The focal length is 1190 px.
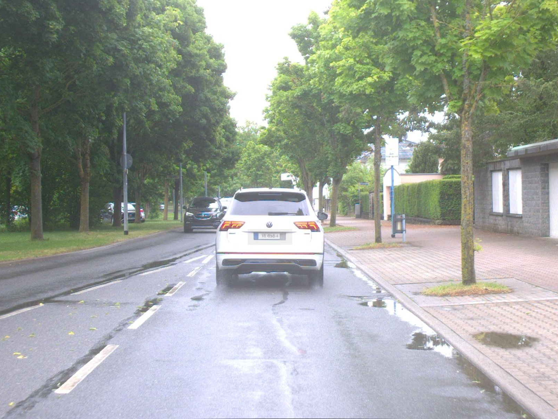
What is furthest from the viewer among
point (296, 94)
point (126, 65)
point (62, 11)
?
point (296, 94)

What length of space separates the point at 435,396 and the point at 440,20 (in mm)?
10773

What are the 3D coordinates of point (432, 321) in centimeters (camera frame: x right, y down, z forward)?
(185, 133, 1436)

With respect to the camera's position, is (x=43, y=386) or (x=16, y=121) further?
(x=16, y=121)

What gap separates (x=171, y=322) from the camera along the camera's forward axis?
555 inches

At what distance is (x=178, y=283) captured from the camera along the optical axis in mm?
20396

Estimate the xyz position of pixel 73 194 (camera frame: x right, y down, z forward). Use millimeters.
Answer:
(-10256, -752, 59823)

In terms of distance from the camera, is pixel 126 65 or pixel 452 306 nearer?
pixel 452 306

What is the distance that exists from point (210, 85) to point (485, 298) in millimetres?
41735

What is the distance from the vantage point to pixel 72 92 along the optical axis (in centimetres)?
4447

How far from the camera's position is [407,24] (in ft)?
62.0

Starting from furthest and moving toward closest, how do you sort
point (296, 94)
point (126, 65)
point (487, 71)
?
point (296, 94)
point (126, 65)
point (487, 71)

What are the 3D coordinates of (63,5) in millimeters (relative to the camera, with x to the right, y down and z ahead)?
(-4884, -4599, 27089)

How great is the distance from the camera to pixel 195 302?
55.8 feet

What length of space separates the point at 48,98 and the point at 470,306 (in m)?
25.1

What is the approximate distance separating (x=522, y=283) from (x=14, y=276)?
8.87 metres

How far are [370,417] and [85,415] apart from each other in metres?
1.96

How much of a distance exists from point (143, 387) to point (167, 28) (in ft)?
102

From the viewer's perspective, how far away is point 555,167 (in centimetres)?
3311

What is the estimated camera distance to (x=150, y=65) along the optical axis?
37.8 meters

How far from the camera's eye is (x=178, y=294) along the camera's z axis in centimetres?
1808

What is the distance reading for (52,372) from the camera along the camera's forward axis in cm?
1006

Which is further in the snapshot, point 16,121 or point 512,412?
point 16,121
